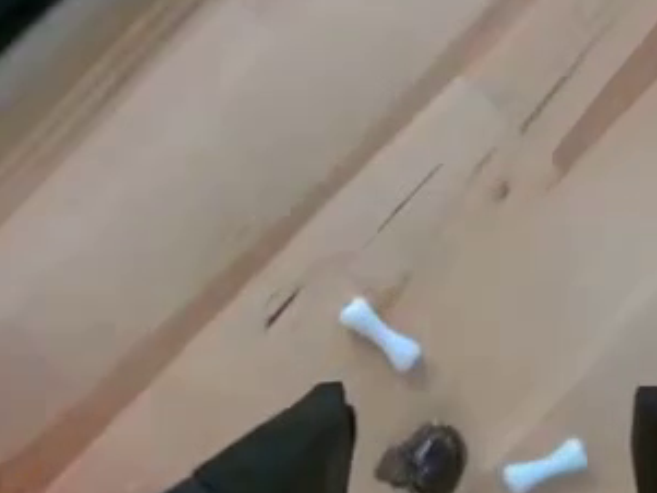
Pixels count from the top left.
Input: the depth at the dark brown trinket located at (426, 461)? Answer in cm. No need to be exact. Write numbers in words.
Output: Nineteen centimetres
Input: How much distance separates the camera from the spot at (228, 389)? Answer in cm. No need to be exact. Write numbers in words.
Output: Twenty centimetres
Input: distance camera the spot at (649, 227)
Answer in cm. No need to be exact. Write numbers in words.
Output: Twenty centimetres
Input: Can you tell how far the spot at (586, 306) is from the camera? Answer in cm. No need to be exact. Write numbers in words.
Output: Twenty centimetres
Input: distance from camera to the spot at (551, 411)? Answer in cm. No need to be exact. Write numbers in words.
Output: Twenty centimetres
Input: How far do you reckon the spot at (551, 411) is from the dark brown trinket located at (426, 461)? Answer in cm. No need to be exact. Write numbers in words.
Output: Four centimetres
Input: Can you tell how far the spot at (1, 44) is from the camera? Answer in cm. No need to be exact. Write numbers in words.
Output: Twenty-two centimetres
Input: At what distance from the camera does the spot at (345, 3) appear? Answer in cm. No need to be exact. Write numbers in words.
Output: Twenty-two centimetres
